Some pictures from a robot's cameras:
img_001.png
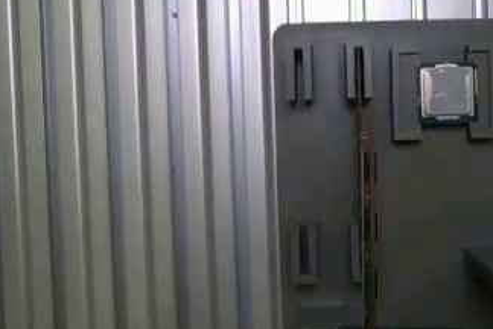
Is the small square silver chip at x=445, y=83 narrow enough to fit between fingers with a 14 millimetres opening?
Nope
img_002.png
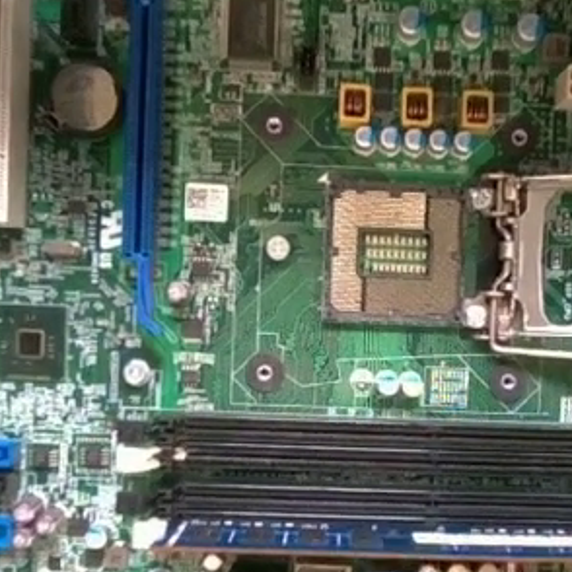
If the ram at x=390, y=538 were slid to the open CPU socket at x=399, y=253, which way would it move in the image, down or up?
Up
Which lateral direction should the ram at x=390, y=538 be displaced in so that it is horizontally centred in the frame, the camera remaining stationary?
Left
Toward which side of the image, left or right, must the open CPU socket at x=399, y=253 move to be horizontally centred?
Left
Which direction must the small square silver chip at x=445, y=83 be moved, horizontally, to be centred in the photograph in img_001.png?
Left
